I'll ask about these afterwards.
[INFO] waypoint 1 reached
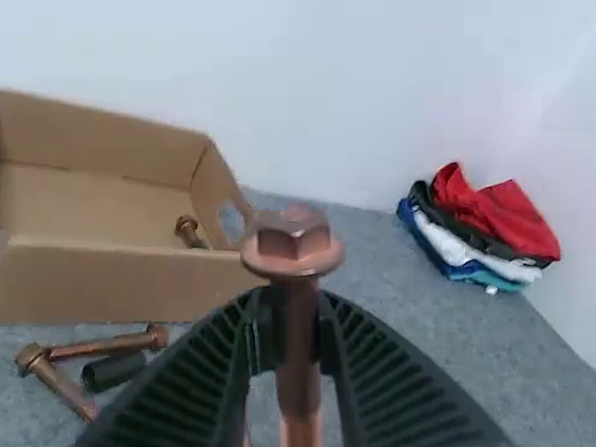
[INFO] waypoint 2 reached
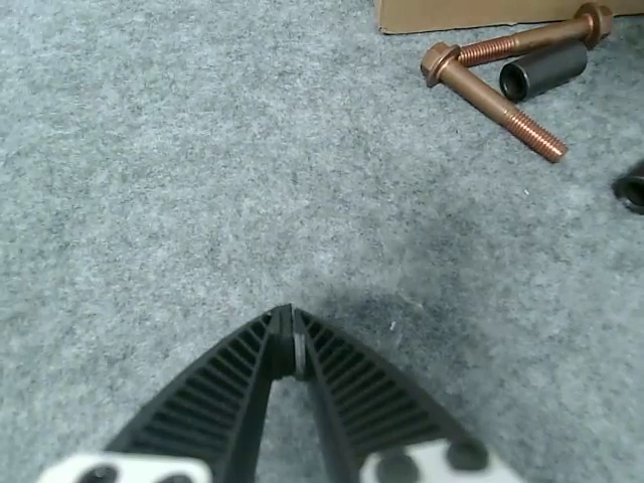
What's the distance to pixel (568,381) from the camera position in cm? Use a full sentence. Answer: Looking through the camera, pixel (568,381) is about 15.7 cm away.
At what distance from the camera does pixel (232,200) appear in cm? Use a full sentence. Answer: The depth of pixel (232,200) is 19.1 cm.
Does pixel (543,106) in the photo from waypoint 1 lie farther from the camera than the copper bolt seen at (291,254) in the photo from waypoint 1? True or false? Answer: True
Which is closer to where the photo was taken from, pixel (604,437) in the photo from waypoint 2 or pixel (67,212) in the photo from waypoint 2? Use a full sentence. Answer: In the comparison between pixel (604,437) in the photo from waypoint 2 and pixel (67,212) in the photo from waypoint 2, the closer to the camera is pixel (604,437) in the photo from waypoint 2.
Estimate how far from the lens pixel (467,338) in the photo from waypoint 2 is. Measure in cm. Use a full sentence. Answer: The scene depth at pixel (467,338) in the photo from waypoint 2 is 16.4 cm.
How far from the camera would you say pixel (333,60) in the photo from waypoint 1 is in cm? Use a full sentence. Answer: The z-distance from the camera to pixel (333,60) in the photo from waypoint 1 is 58.7 cm.
